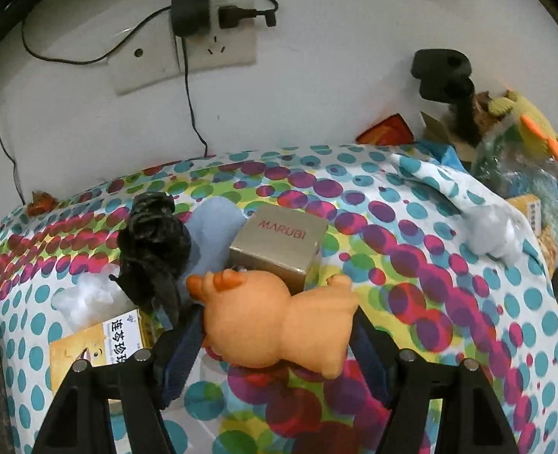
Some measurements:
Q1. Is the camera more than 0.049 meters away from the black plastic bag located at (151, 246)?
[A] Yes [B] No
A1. A

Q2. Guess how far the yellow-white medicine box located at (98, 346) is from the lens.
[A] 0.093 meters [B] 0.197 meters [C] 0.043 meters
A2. A

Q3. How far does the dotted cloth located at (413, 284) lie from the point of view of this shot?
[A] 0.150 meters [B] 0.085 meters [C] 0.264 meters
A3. A

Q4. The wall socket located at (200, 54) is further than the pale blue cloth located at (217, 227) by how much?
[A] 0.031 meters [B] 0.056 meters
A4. B

